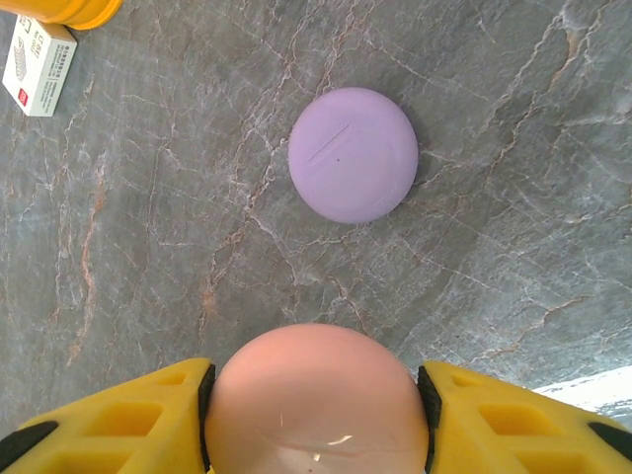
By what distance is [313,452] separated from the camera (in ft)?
0.238

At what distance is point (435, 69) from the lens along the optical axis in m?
0.134

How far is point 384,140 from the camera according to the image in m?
0.129

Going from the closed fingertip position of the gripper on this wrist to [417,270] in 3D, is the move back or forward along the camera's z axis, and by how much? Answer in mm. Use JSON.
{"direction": "forward", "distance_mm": 61}

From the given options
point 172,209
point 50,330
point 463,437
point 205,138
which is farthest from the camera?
point 50,330

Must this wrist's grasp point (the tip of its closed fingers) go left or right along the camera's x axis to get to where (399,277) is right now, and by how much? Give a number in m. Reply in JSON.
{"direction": "right", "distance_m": 0.032}

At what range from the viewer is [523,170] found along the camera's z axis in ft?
0.421

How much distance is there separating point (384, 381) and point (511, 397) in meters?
0.023

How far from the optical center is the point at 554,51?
0.385ft

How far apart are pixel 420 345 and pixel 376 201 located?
6.6 centimetres

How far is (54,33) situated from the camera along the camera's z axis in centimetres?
20.8

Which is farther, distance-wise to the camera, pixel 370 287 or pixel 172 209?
pixel 172 209

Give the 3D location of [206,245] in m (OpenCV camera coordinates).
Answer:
(-0.060, 0.006, 0.206)

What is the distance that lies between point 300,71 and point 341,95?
3.4 centimetres

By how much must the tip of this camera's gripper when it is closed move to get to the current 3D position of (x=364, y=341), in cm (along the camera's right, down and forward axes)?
(0.9, -1.3, -1.2)

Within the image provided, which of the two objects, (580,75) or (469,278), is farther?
(469,278)

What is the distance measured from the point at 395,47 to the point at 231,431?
0.131 m

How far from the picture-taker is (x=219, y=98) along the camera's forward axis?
0.180 metres

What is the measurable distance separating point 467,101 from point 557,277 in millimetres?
68

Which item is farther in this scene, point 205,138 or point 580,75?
point 205,138

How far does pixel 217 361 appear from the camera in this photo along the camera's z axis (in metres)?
0.223

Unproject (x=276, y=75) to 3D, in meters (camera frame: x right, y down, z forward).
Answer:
(-0.019, -0.067, 0.164)

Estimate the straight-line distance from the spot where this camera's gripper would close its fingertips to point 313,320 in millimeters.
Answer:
91

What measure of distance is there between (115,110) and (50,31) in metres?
0.051

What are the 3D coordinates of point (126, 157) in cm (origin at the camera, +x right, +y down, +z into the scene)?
(-11.1, -4.4, 22.0)

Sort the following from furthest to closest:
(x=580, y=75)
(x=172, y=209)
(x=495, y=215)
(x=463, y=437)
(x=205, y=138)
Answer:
(x=172, y=209), (x=205, y=138), (x=495, y=215), (x=580, y=75), (x=463, y=437)

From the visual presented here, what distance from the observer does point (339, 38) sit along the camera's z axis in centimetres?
14.8
